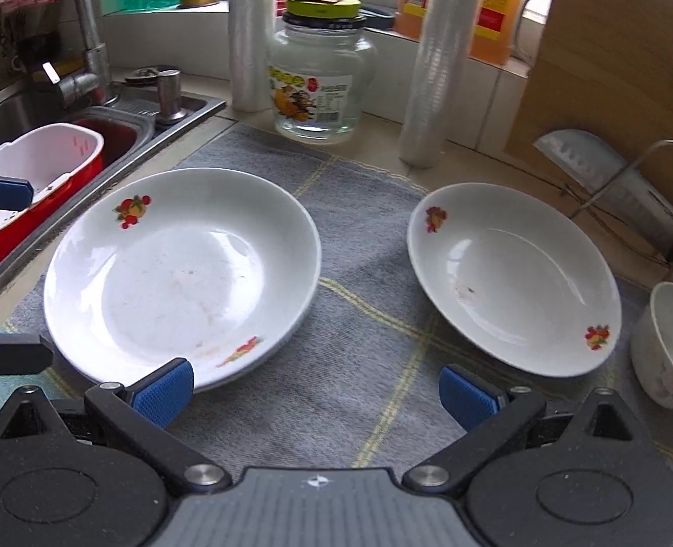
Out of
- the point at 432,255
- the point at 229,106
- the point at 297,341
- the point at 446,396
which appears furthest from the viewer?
the point at 229,106

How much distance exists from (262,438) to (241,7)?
1.346 ft

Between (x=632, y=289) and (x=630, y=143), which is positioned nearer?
(x=630, y=143)

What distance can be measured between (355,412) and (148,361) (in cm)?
12.5

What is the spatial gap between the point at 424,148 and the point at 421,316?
19.1 centimetres

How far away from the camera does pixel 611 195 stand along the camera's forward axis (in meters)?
0.28

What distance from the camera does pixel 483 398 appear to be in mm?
102

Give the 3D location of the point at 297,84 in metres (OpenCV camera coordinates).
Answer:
(-0.036, -0.181, 0.333)

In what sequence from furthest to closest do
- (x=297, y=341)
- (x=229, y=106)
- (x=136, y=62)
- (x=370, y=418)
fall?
1. (x=136, y=62)
2. (x=229, y=106)
3. (x=297, y=341)
4. (x=370, y=418)

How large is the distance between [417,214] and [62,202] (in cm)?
33.1

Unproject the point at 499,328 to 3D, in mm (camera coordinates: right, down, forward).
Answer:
(115, 39, 251)

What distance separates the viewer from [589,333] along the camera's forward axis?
239 mm

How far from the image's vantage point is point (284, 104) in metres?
0.36

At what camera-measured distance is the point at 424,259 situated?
0.26 metres

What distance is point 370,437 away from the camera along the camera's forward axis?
199 mm

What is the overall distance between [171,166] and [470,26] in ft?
1.02

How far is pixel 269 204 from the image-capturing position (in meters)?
0.27

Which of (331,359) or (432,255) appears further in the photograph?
(432,255)

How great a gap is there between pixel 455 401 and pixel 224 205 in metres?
0.23

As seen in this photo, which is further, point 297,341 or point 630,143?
point 630,143

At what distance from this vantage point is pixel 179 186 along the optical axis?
0.907 ft

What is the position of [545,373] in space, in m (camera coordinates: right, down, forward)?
(0.124, 0.059, 0.196)

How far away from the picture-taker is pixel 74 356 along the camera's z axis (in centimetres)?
16.6
